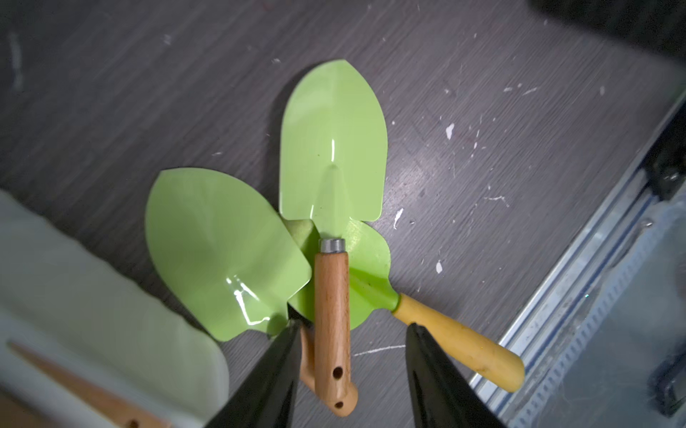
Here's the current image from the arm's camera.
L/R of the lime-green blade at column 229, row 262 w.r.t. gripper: left
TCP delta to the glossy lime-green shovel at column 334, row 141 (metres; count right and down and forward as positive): -0.009, -0.055, +0.084
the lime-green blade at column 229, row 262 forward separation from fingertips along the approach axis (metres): 0.046
